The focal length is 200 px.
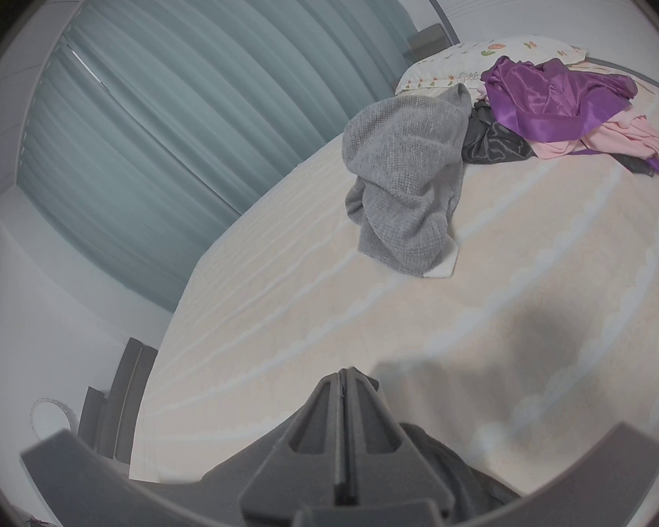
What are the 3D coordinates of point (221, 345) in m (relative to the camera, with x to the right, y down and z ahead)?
(-0.208, 0.155, 0.341)

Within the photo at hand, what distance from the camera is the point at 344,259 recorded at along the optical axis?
26.8 cm

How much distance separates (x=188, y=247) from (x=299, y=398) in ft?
5.74

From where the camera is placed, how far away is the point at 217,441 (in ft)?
0.66

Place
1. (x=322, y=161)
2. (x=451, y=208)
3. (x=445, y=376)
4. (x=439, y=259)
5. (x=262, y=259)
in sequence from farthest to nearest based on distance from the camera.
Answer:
(x=322, y=161) > (x=262, y=259) > (x=451, y=208) > (x=439, y=259) > (x=445, y=376)

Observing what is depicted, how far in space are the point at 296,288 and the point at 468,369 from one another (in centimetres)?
23.8

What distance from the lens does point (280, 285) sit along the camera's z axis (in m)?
0.33

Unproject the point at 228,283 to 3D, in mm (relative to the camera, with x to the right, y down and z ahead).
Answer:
(-275, 54, 513)

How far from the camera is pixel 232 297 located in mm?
437

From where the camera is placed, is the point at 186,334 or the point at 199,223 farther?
the point at 199,223

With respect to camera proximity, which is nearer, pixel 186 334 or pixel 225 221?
pixel 186 334

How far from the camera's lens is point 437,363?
12.7 cm

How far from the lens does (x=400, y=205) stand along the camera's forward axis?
17.0 centimetres

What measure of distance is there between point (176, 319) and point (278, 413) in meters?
0.86

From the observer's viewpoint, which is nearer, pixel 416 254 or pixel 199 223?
pixel 416 254

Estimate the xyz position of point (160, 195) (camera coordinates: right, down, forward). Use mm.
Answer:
(-1244, -509, 1180)

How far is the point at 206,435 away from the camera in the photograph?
8.63 inches

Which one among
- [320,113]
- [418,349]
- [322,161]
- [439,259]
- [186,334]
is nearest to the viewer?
[418,349]

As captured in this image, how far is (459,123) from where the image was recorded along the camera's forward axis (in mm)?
197

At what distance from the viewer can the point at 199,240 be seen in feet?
4.75

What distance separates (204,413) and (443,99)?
59.4 centimetres

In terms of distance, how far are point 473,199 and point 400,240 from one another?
12.7 centimetres

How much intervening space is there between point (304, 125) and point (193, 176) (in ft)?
2.65
